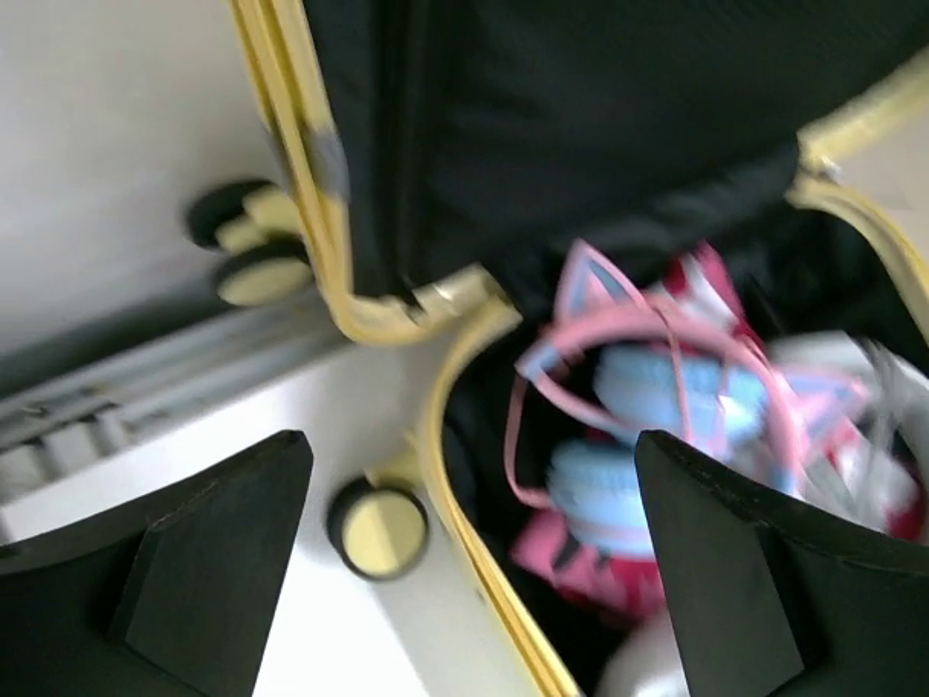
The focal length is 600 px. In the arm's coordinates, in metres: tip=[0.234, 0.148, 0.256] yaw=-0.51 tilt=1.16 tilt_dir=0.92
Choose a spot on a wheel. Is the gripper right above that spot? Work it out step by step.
Wheel: pixel (378, 528)
Going straight down, the gripper lands at: (373, 491)
Gap right in the image: about 0.004 m
Gap up in the image: about -0.021 m
Image right, in the arm's axes = (cos(yaw), sin(yaw)) = (cos(-0.51), sin(-0.51)) = (0.873, -0.488)
Image up, in the arm's axes = (-sin(yaw), cos(yaw)) = (0.488, 0.873)
Move = gap right * image right + gap up * image up = 0.004 * (0.873, -0.488) + (-0.021) * (0.488, 0.873) = (-0.007, -0.020) m
Goal = tip + move = (0.234, 0.148) + (-0.007, -0.020) = (0.227, 0.128) m
Length of the move = sqrt((-0.007)^2 + (-0.020)^2) = 0.021 m
Lined up (within 0.02 m)? 0.021 >= 0.02, so no
